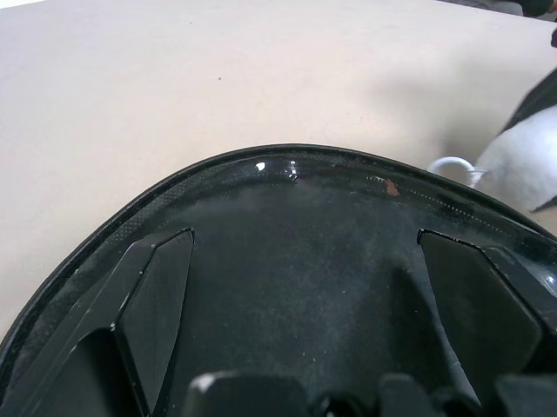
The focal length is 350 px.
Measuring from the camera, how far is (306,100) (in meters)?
0.21

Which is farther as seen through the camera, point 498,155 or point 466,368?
point 498,155

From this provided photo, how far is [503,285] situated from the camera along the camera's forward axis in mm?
67

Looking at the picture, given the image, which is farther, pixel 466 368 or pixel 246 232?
pixel 246 232

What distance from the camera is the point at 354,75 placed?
0.768 ft

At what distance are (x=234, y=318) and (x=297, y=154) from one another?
2.79 inches

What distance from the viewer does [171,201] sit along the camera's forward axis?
4.77 inches

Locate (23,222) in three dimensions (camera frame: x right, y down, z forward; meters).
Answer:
(-0.095, 0.005, 0.126)

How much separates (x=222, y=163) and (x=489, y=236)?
0.332ft

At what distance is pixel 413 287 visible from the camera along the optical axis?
0.348 feet

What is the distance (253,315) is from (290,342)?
13mm

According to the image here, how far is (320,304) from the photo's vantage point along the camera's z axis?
0.10 m

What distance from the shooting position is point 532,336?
2.35 inches

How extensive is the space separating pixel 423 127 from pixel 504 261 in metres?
0.13

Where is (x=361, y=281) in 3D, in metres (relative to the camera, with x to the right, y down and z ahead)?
(0.026, 0.022, 0.106)

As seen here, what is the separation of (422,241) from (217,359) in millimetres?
71

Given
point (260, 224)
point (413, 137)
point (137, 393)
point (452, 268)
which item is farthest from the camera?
point (413, 137)

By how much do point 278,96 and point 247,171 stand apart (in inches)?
3.63

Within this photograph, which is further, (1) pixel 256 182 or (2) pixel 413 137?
(2) pixel 413 137

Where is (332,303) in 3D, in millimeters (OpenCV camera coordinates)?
(16, 28, 101)

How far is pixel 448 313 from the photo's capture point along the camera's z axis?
88mm

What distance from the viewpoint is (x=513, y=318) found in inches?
2.53

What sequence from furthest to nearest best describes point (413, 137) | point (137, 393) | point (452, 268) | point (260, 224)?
point (413, 137) > point (260, 224) > point (452, 268) > point (137, 393)
